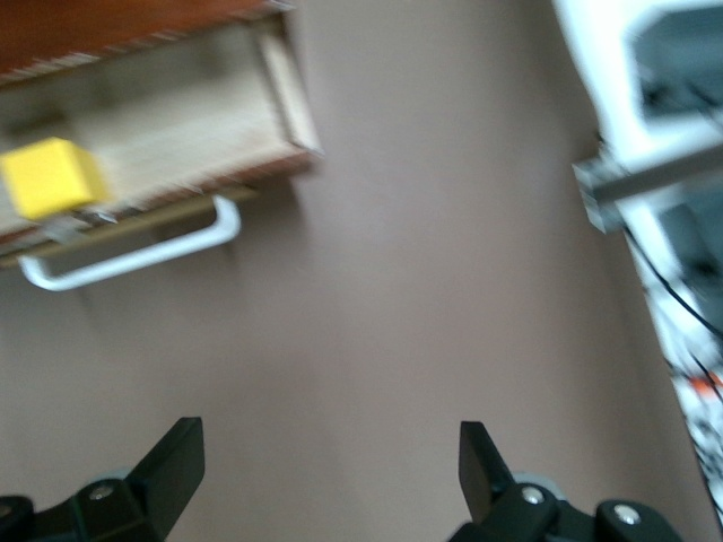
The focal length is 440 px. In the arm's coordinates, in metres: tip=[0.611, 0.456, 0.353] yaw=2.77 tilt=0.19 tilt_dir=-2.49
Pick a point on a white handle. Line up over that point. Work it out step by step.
White handle: at (227, 226)
Going straight down, the gripper lands at: (323, 336)
Gap right in the image: about -0.084 m
Gap up in the image: about 0.111 m
Image right, in the arm's axes = (cos(yaw), sin(yaw)) = (cos(2.77), sin(2.77)) = (-0.932, 0.363)
Image up, in the arm's axes = (-sin(yaw), cos(yaw)) = (-0.363, -0.932)
Move = gap right * image right + gap up * image up = -0.084 * (-0.932, 0.363) + 0.111 * (-0.363, -0.932) = (0.038, -0.134) m
Goal = tip + move = (0.611, 0.456) + (0.038, -0.134) = (0.649, 0.322) m
Distance to move = sqrt(0.038^2 + (-0.134)^2) = 0.139 m
Lined up before moving (within 0.02 m)? 0.139 >= 0.02, so no
